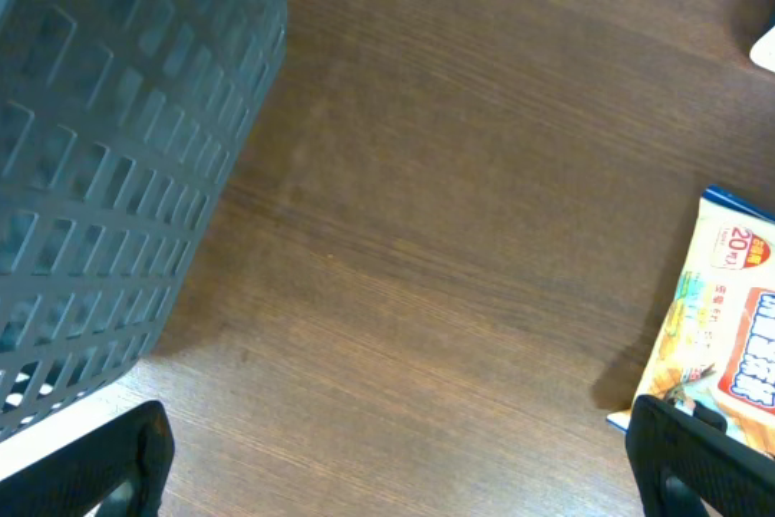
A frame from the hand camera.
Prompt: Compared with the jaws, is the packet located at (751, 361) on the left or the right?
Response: right

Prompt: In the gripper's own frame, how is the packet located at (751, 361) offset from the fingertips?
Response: right: 0.271 m, then down: 0.156 m, then forward: 0.216 m

